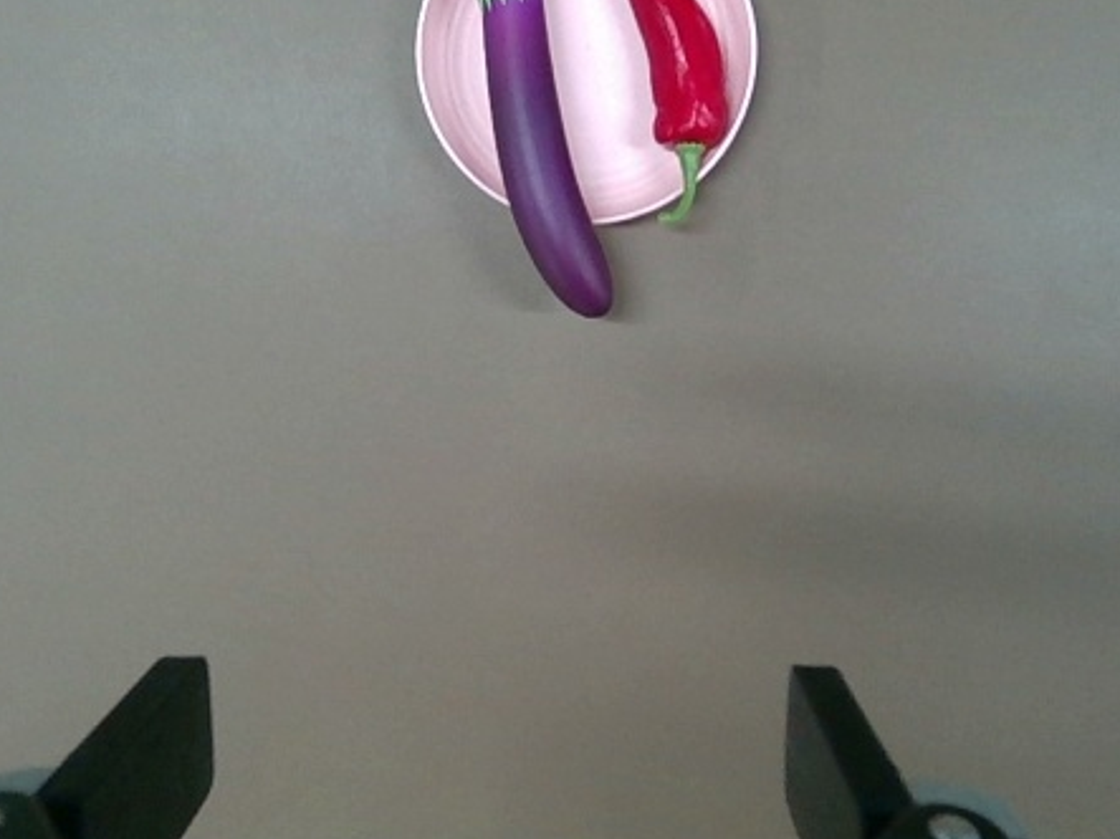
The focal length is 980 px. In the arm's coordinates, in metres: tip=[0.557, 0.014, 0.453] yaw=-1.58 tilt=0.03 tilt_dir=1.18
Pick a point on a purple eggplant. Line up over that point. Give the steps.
Purple eggplant: at (534, 157)
Where the gripper would land: (566, 395)
Gap right in the image ~ -0.014 m
Gap up in the image ~ 0.140 m
Image right, in the arm's axes = (cos(yaw), sin(yaw)) = (cos(-1.58), sin(-1.58)) = (-0.009, -1.000)
Image up, in the arm's axes = (-sin(yaw), cos(yaw)) = (1.000, -0.009)
Move = gap right * image right + gap up * image up = -0.014 * (-0.009, -1.000) + 0.140 * (1.000, -0.009) = (0.140, 0.013) m
New position = tip + move = (0.557, 0.014) + (0.140, 0.013) = (0.697, 0.027) m
Length of the move = sqrt(0.140**2 + 0.013**2) = 0.141 m
Lined up to begin with (within 0.02 m)? 0.141 >= 0.02, so no
